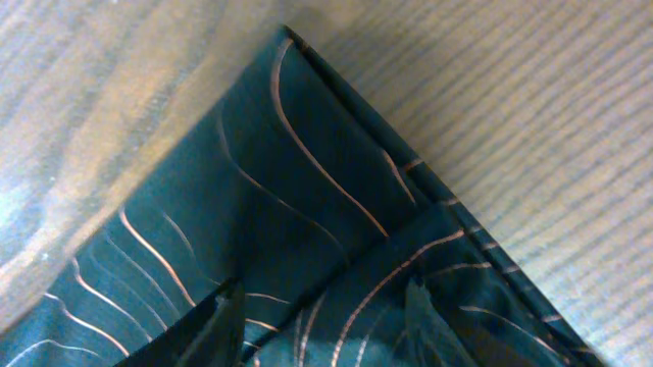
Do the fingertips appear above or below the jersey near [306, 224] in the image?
below
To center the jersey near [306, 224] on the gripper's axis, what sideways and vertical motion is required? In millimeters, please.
left: 5, then up: 16
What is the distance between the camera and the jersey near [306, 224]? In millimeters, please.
103
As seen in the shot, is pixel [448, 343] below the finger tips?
yes
